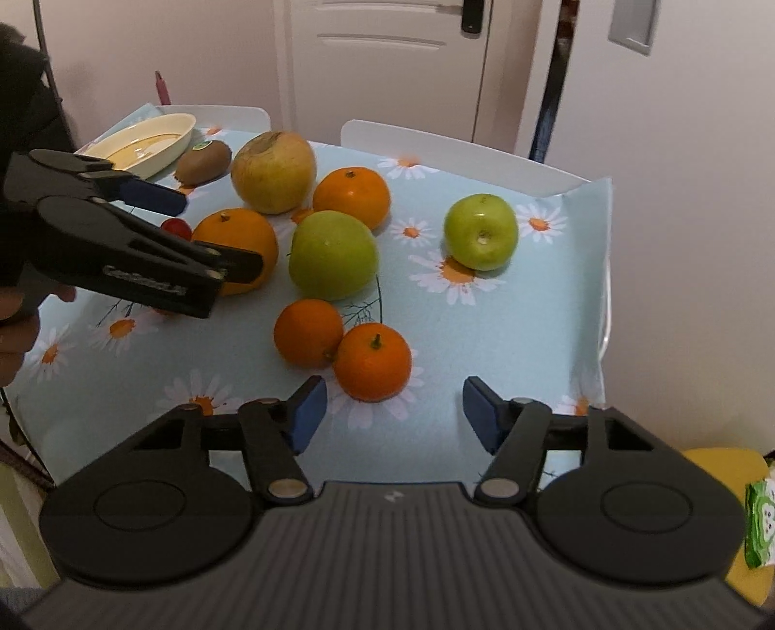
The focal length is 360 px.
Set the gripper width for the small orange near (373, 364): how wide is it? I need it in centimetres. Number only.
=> 3.8
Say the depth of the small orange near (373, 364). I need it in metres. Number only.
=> 0.167
